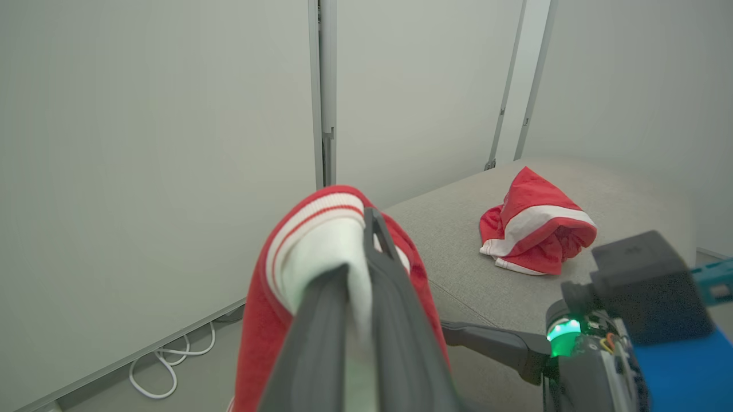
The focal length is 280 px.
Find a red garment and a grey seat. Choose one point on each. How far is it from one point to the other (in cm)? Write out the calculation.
Red garment: pixel (538, 229), depth ≈ 39.7 cm
Grey seat: pixel (487, 295), depth ≈ 40.9 cm
Difference across the image ≈ 12.0 cm
Depth difference = 40.9 − 39.7 = 1.2 cm
Distance = √(difference across the image² + depth difference²) = √(12.0² + 1.2²) = 12.1 cm
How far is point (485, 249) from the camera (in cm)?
46.6
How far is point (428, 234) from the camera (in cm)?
53.8
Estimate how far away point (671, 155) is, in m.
1.006
